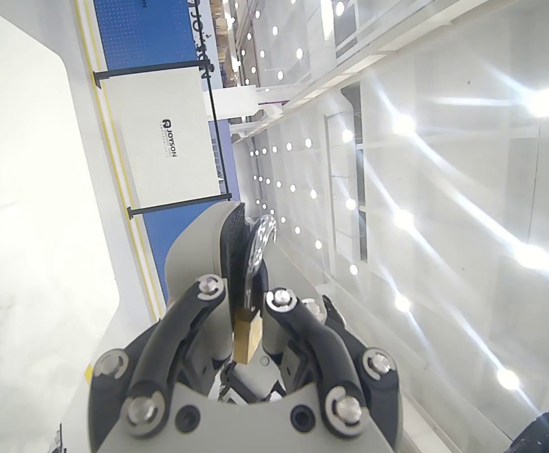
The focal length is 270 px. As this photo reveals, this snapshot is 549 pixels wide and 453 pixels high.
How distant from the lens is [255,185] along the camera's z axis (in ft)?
42.701

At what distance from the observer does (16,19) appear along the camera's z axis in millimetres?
1391

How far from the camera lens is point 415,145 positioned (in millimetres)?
7300

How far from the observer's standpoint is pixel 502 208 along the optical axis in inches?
231.44

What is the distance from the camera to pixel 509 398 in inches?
246.94

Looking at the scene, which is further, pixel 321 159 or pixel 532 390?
pixel 321 159

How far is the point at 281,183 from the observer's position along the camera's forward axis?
13.083m

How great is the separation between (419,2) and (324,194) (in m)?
6.283

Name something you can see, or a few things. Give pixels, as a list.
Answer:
- chromed shackle (261, 235)

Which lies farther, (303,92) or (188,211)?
(303,92)

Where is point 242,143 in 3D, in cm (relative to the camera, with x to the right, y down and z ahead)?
(-146.9, -379.3, 1243.4)

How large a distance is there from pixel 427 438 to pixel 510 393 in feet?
8.335

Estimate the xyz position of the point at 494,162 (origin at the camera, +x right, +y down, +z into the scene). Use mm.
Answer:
(4574, -1321, 5801)

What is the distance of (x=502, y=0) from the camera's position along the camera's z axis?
4459 mm

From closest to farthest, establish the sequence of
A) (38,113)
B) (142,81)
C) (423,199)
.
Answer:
(38,113)
(142,81)
(423,199)

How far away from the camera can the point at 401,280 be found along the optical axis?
851.6cm

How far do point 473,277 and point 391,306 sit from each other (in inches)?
113.00

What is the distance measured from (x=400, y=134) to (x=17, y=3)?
7.965m
